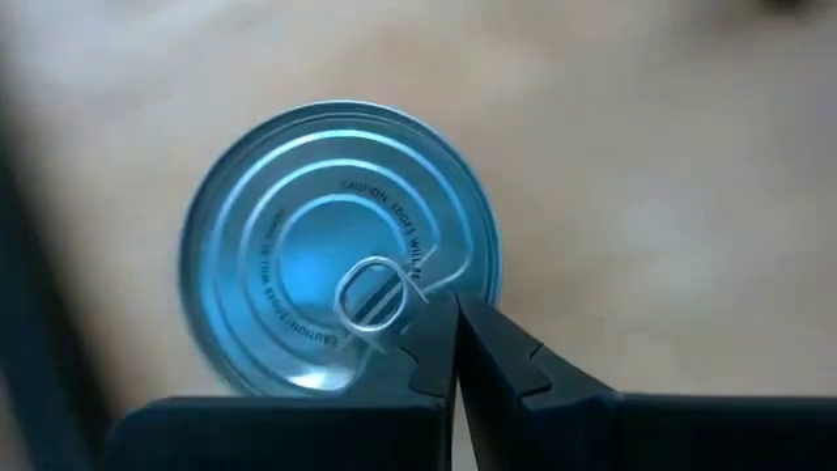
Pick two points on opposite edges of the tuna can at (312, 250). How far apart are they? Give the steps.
True size ≈ 8.9 cm
Edges: (189, 322), (464, 163)
Size in the image = √((464 - 189)² + (322 - 163)²) = 318 px
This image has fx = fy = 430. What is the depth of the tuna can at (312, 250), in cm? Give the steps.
Depth = focal length · true size / size in the image = 430 · 8.9 / 318 = 12.0 cm
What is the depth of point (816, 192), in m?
0.12
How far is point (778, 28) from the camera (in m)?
0.12
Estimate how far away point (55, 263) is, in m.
0.14
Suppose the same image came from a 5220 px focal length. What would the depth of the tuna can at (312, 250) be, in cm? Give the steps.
Depth = focal length · true size / size in the image = 5220 · 8.9 / 318 = 146.1 cm
